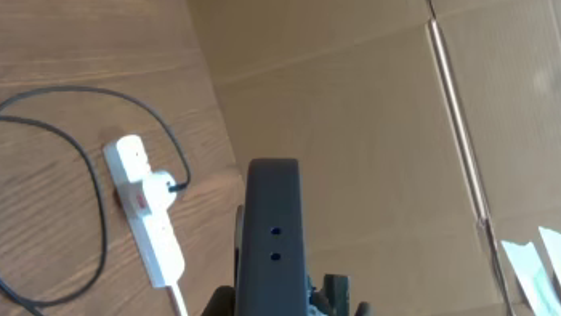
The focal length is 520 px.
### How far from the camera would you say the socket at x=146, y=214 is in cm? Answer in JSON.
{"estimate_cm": 66.8}

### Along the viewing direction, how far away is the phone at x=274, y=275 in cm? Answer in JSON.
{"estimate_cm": 8.6}

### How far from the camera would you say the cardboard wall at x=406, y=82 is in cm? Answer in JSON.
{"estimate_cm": 94.9}

